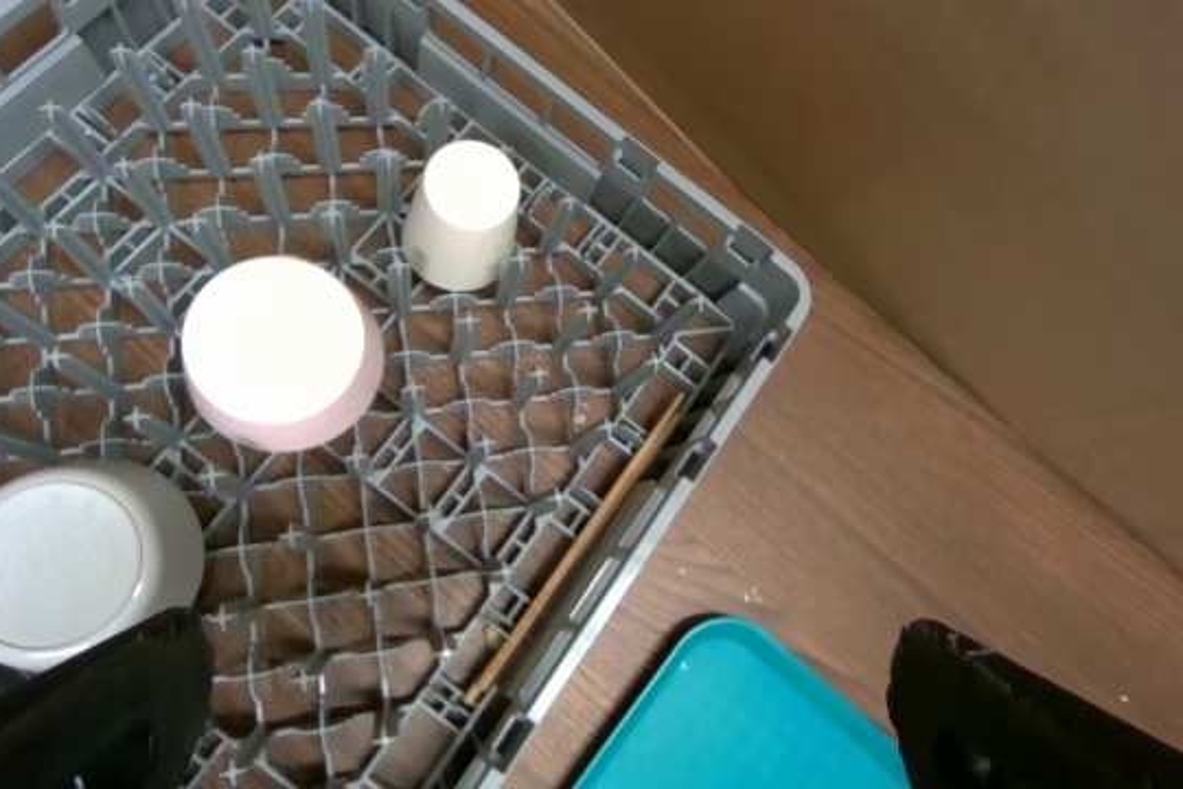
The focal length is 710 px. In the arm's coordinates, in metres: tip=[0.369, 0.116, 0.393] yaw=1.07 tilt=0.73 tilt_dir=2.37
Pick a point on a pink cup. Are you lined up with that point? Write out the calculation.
Pink cup: pixel (281, 336)
Going straight down, the gripper lands at: (411, 584)
Gap right in the image: about -0.083 m
Gap up in the image: about 0.136 m
Image right, in the arm's axes = (cos(yaw), sin(yaw)) = (cos(1.07), sin(1.07)) = (0.480, 0.877)
Image up, in the arm's axes = (-sin(yaw), cos(yaw)) = (-0.877, 0.480)
Move = gap right * image right + gap up * image up = -0.083 * (0.480, 0.877) + 0.136 * (-0.877, 0.480) = (-0.159, -0.008) m
Goal = tip + move = (0.369, 0.116) + (-0.159, -0.008) = (0.210, 0.108) m
Length of the move = sqrt((-0.159)^2 + (-0.008)^2) = 0.159 m
Lined up (within 0.02 m)? 0.159 >= 0.02, so no
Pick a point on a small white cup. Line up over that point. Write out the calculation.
Small white cup: pixel (461, 220)
Going straight down, the gripper lands at: (411, 584)
Gap right in the image: about 0.012 m
Gap up in the image: about 0.209 m
Image right, in the arm's axes = (cos(yaw), sin(yaw)) = (cos(1.07), sin(1.07)) = (0.480, 0.877)
Image up, in the arm's axes = (-sin(yaw), cos(yaw)) = (-0.877, 0.480)
Move = gap right * image right + gap up * image up = 0.012 * (0.480, 0.877) + 0.209 * (-0.877, 0.480) = (-0.178, 0.111) m
Goal = tip + move = (0.369, 0.116) + (-0.178, 0.111) = (0.191, 0.227) m
Length of the move = sqrt((-0.178)^2 + 0.111^2) = 0.210 m
Lined up before the move (within 0.02 m)? 0.210 >= 0.02, so no
